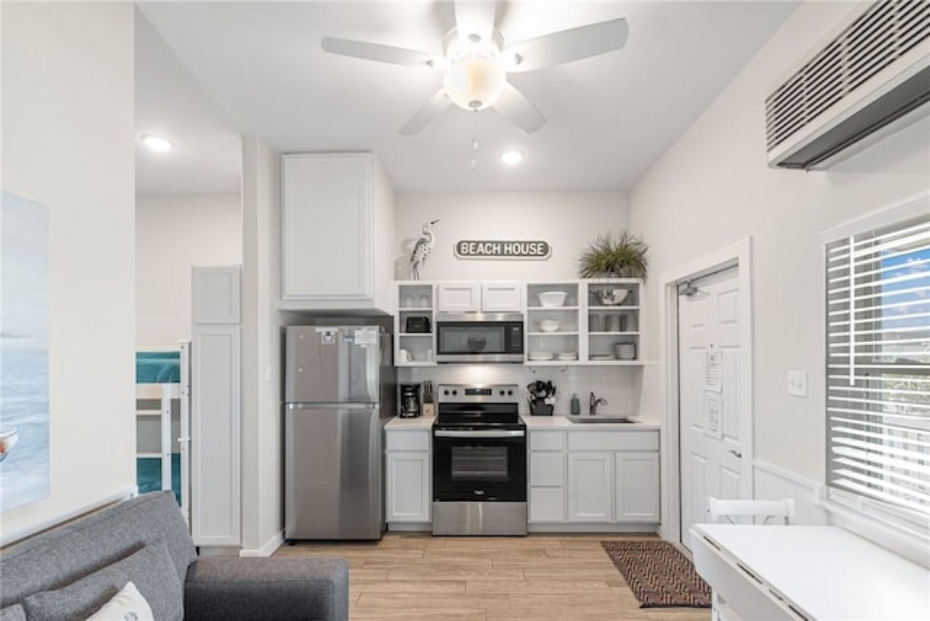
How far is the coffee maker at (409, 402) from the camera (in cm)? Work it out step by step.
Edges: (410, 383), (409, 418)
Actual span ≈ 31.1 cm
Apparent span = √((410 - 409)² + (418 - 383)²) = 35 px
Focal length ≈ 530 px
Distance from the camera = focal length × actual span / apparent span = 530 × 31.1 / 35 = 470.9 cm
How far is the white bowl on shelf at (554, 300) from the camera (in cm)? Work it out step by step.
Edges: (538, 299), (566, 299)
Actual span ≈ 24.4 cm
Apparent span = 566 - 538 = 28 px
Distance from the camera = focal length × actual span / apparent span = 530 × 24.4 / 28 = 461.9 cm
